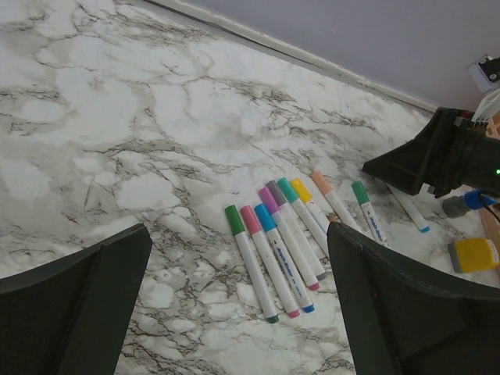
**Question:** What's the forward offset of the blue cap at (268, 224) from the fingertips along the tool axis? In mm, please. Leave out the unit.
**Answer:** 101

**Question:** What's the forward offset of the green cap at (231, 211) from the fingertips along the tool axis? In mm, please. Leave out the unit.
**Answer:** 107

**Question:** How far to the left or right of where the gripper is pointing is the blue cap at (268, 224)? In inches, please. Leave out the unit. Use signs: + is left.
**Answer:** -1.0

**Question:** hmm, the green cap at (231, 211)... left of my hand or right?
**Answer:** left

